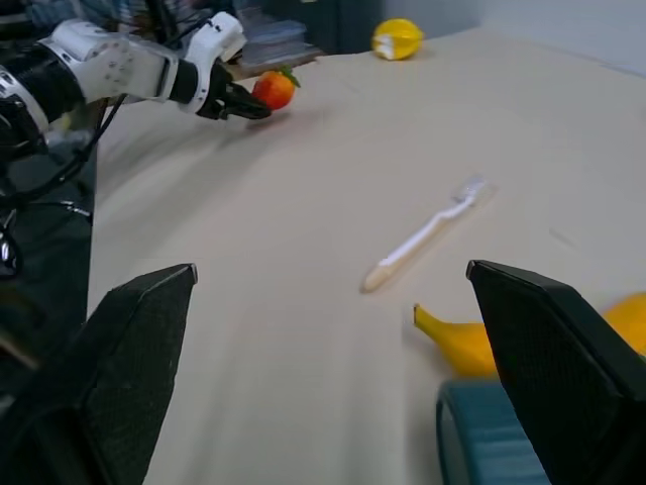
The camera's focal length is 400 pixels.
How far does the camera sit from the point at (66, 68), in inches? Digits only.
13.9
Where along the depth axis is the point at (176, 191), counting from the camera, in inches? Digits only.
18.2
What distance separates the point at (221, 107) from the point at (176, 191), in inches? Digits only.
4.5
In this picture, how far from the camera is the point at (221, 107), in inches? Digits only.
18.8
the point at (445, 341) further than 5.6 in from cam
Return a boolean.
true
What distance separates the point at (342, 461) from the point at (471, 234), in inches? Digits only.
8.3
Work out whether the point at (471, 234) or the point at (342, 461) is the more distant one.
point at (471, 234)
